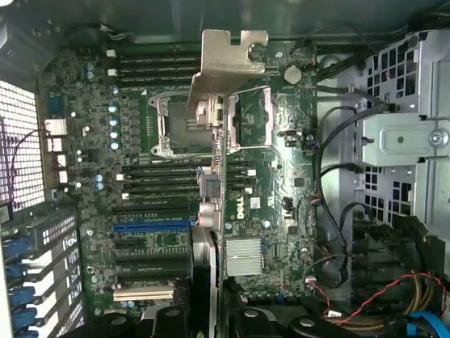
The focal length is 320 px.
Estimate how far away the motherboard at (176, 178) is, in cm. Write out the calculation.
True size ≈ 29.1 cm
Edge pixels: (61, 182), (312, 174)
Size in the image = √((312 − 61)² + (182 − 174)²) = 251 px
Distance from the camera = focal length × true size ÷ size in the image = 320 × 29.1 ÷ 251 = 37.1 cm
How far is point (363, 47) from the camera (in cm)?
36.4
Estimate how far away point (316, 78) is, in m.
0.363
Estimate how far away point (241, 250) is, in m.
0.379
